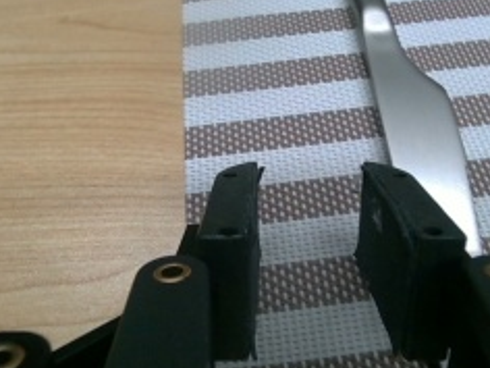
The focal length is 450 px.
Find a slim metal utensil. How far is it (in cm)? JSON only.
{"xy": [420, 123], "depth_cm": 12.7}
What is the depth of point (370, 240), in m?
0.088
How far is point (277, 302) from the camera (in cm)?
10.5
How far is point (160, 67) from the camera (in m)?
0.146
